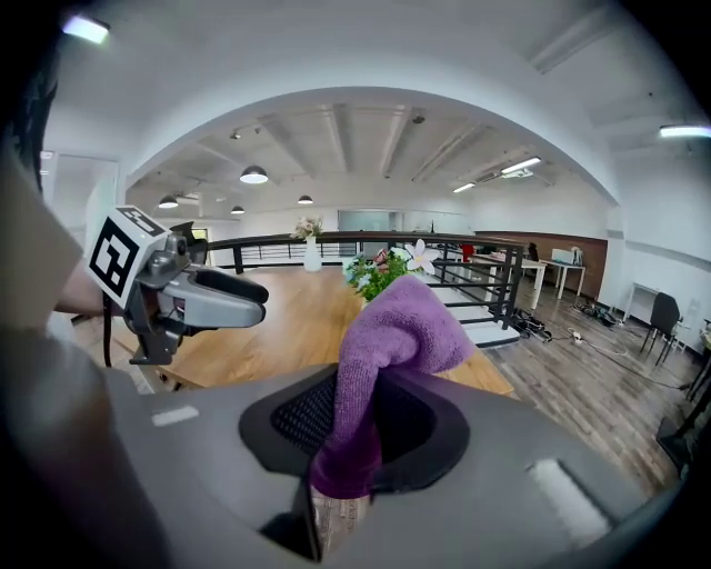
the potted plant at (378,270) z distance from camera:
323 mm.
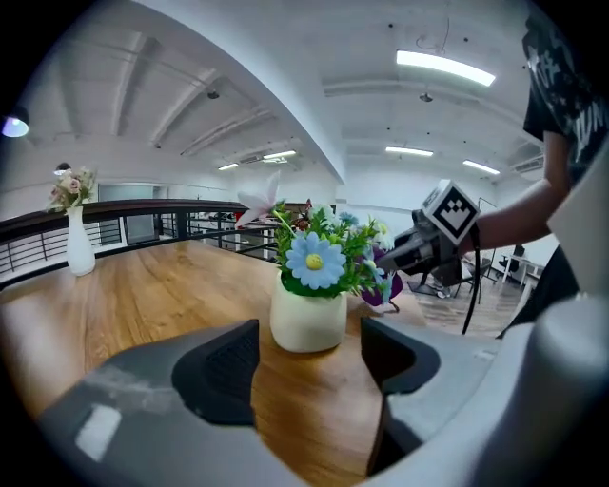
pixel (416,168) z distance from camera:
3573 mm.
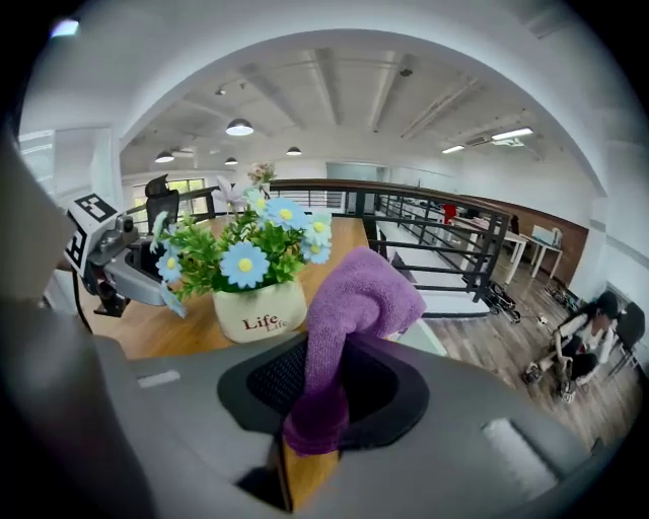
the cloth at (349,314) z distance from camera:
95 mm.
